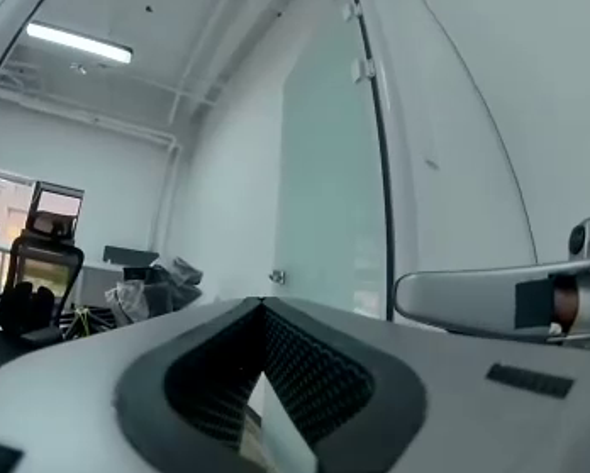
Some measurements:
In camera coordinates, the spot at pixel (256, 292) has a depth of 1.72 m.
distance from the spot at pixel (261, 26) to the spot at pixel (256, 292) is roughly 2.66 m
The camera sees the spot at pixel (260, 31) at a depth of 2.22 m.
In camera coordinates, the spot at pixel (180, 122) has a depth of 3.77 m.
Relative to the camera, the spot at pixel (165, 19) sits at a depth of 2.02 m.
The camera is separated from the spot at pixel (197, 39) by 2.39 m.
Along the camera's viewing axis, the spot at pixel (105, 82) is 2.89 m out.
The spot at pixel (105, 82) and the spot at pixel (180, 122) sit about 1.44 m from each other.
